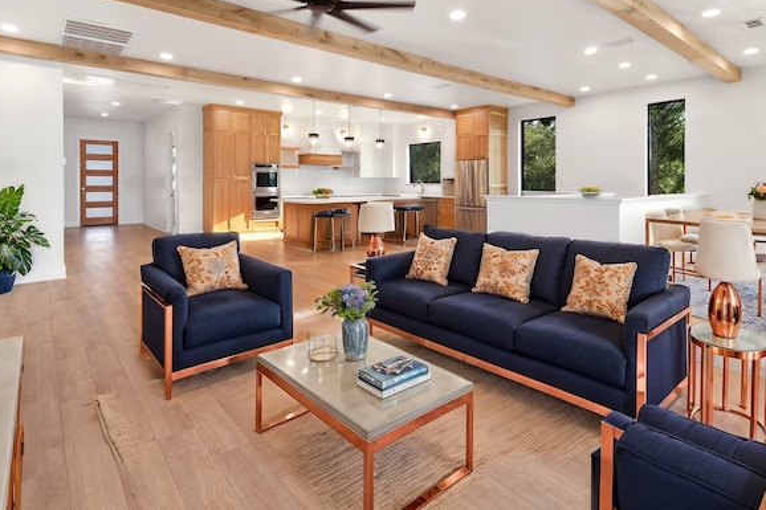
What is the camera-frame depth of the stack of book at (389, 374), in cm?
197.5
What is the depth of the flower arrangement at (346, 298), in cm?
216.6
